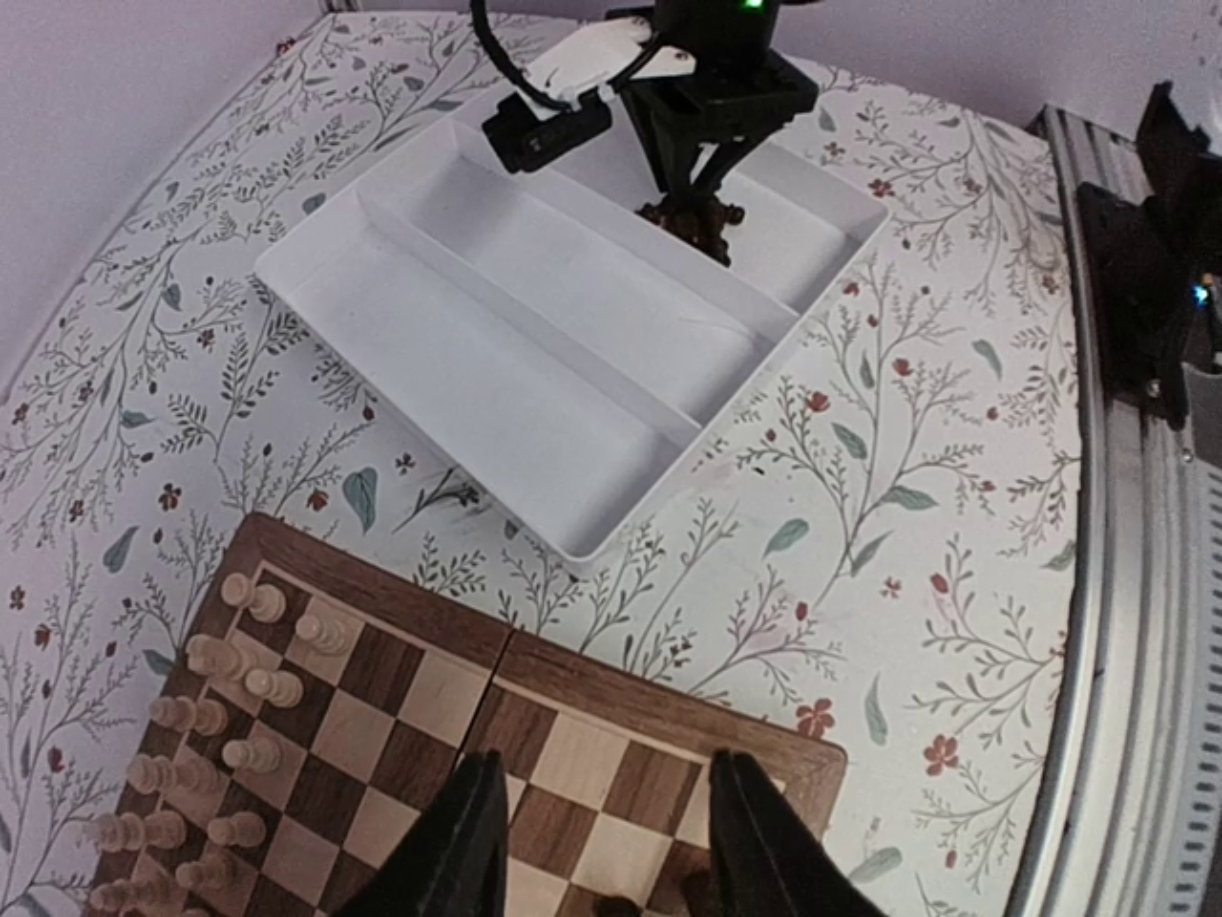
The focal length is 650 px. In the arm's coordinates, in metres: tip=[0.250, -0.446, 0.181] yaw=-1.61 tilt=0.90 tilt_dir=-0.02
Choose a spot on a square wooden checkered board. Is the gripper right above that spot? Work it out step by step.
Square wooden checkered board: pixel (434, 682)
Where the gripper would land: (620, 761)
Offset right in the image ~ -0.074 m
Offset up in the image ~ 0.029 m
Image right, in the arm's axes = (cos(yaw), sin(yaw)) = (cos(-1.61), sin(-1.61)) = (-0.039, -0.999)
Image up, in the arm's axes = (-sin(yaw), cos(yaw)) = (0.999, -0.039)
Move = offset right * image right + offset up * image up = -0.074 * (-0.039, -0.999) + 0.029 * (0.999, -0.039) = (0.032, 0.073) m
Target = tip + move = (0.250, -0.446) + (0.032, 0.073) = (0.282, -0.373) m
Length of the move = sqrt(0.032**2 + 0.073**2) = 0.080 m
Lined up (within 0.02 m)? 0.080 >= 0.02, so no
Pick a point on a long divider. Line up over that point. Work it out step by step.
Long divider: pixel (451, 266)
Where the gripper would land: (620, 761)
Offset right in the image ~ -0.091 m
Offset up in the image ~ 0.247 m
Image right, in the arm's axes = (cos(yaw), sin(yaw)) = (cos(-1.61), sin(-1.61)) = (-0.039, -0.999)
Image up, in the arm's axes = (-sin(yaw), cos(yaw)) = (0.999, -0.039)
Move = offset right * image right + offset up * image up = -0.091 * (-0.039, -0.999) + 0.247 * (0.999, -0.039) = (0.250, 0.081) m
Target = tip + move = (0.250, -0.446) + (0.250, 0.081) = (0.500, -0.365) m
Length of the move = sqrt(0.250**2 + 0.081**2) = 0.263 m
Already lined up (within 0.02 m)? 0.263 >= 0.02, so no
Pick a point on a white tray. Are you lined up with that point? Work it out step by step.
White tray: pixel (566, 348)
Where the gripper would land: (620, 761)
Offset right in the image ~ -0.025 m
Offset up in the image ~ 0.190 m
Image right, in the arm's axes = (cos(yaw), sin(yaw)) = (cos(-1.61), sin(-1.61)) = (-0.039, -0.999)
Image up, in the arm's axes = (-sin(yaw), cos(yaw)) = (0.999, -0.039)
Move = offset right * image right + offset up * image up = -0.025 * (-0.039, -0.999) + 0.190 * (0.999, -0.039) = (0.191, 0.018) m
Target = tip + move = (0.250, -0.446) + (0.191, 0.018) = (0.441, -0.428) m
Length of the move = sqrt(0.191**2 + 0.018**2) = 0.192 m
Lined up (within 0.02 m)? 0.192 >= 0.02, so no
